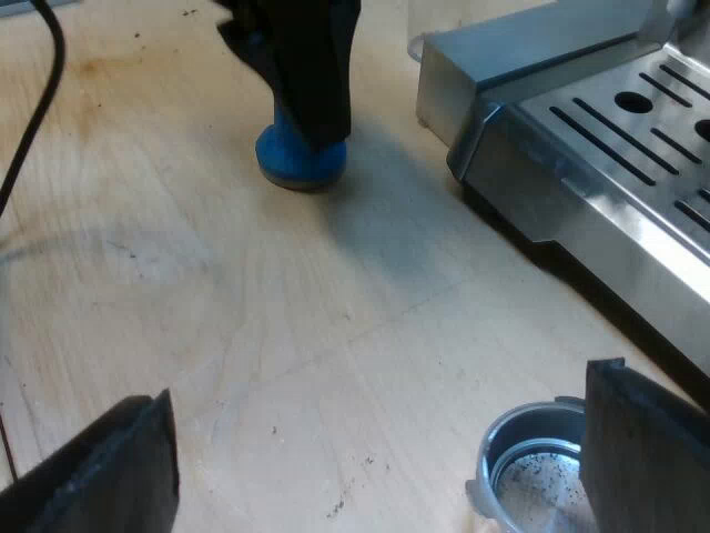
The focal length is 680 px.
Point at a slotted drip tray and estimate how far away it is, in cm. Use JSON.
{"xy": [632, 133], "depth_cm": 32.5}
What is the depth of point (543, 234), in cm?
32.2
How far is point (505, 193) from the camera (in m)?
0.34
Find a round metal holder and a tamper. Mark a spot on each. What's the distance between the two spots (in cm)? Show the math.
Round metal holder: at (530, 472), depth: about 24.8 cm
Tamper: at (300, 161), depth: about 36.3 cm
Difference in the image plane: about 16.4 cm
Depth difference = 36.3 - 24.8 = 11.5 cm
Total distance = sqrt(difference in the image plane^2 + depth difference^2) = sqrt(16.4^2 + 11.5^2) = 20.0 cm
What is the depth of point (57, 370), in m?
0.29
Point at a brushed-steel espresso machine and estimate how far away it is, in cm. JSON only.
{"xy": [499, 78], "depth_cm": 36.6}
